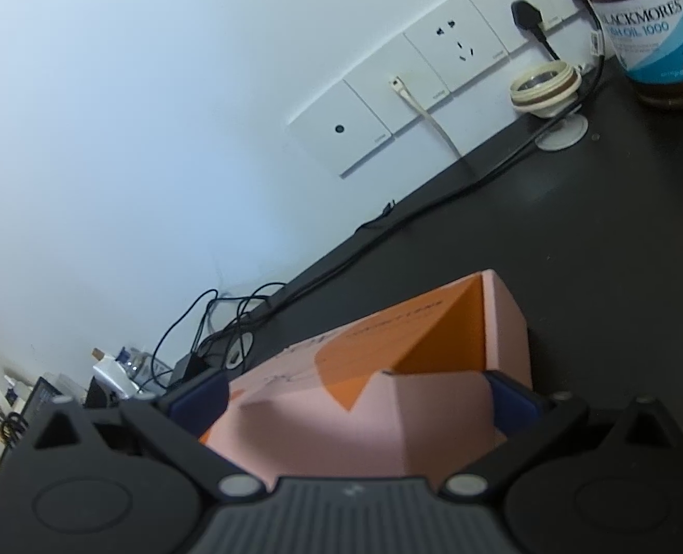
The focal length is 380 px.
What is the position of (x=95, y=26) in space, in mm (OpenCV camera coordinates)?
(-324, -328, 344)

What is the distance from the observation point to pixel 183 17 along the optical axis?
0.35 m

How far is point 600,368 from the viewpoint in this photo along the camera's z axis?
16.8 cm

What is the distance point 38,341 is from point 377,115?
3.180 feet

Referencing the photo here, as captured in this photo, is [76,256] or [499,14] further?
[76,256]

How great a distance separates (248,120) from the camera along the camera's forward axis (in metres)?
0.43

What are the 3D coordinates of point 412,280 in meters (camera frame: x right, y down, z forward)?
(0.064, 0.003, 0.342)

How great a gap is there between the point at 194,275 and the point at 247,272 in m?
0.09

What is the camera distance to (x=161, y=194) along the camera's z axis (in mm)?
497

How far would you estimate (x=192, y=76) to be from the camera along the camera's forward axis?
39.5cm

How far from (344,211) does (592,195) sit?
0.31 metres

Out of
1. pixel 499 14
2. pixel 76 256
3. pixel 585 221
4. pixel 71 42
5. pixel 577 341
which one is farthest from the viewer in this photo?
pixel 76 256

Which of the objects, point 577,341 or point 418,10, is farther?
point 418,10

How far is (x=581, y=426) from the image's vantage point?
0.07 metres

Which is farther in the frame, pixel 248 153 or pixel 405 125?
pixel 248 153

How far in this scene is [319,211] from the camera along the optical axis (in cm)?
49.6

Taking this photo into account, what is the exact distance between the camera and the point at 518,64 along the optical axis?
1.153ft

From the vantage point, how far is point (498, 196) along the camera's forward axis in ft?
1.07

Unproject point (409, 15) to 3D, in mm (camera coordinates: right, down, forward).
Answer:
(71, -282, 339)

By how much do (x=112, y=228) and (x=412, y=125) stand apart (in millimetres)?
477

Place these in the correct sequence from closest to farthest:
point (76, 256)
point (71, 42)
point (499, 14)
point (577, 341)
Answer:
point (577, 341) < point (499, 14) < point (71, 42) < point (76, 256)

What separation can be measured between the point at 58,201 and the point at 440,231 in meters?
0.60
